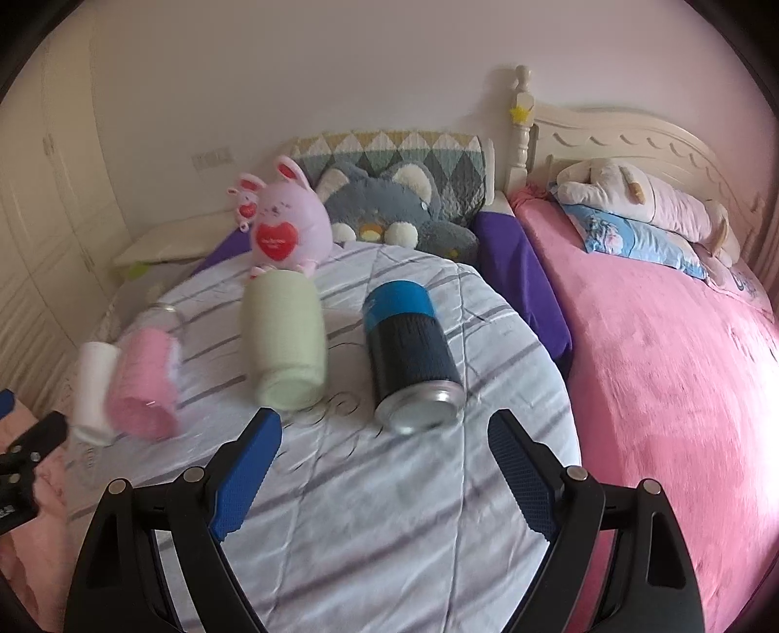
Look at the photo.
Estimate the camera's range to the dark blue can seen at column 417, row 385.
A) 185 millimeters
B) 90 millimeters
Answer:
A
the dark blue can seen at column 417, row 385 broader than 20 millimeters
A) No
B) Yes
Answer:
B
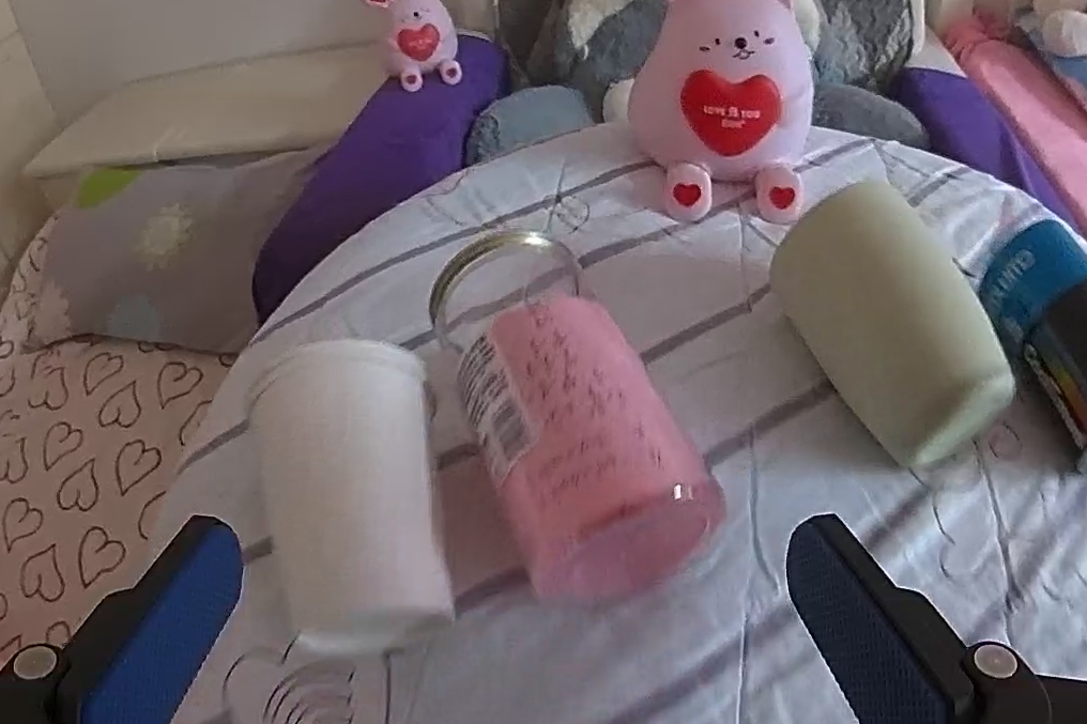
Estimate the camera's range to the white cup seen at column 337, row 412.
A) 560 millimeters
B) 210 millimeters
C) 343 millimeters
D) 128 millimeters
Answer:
B
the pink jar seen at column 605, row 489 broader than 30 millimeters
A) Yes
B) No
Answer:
A
